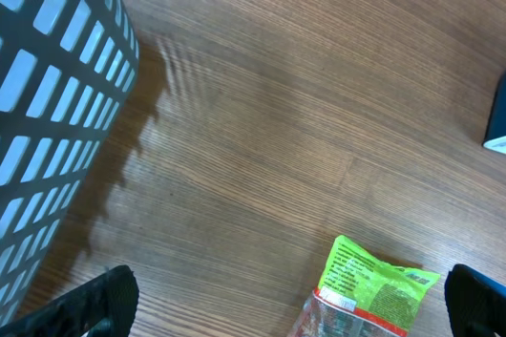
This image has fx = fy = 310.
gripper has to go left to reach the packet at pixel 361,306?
nope
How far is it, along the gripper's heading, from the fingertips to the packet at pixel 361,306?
0.167 m
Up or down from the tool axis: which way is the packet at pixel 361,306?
down
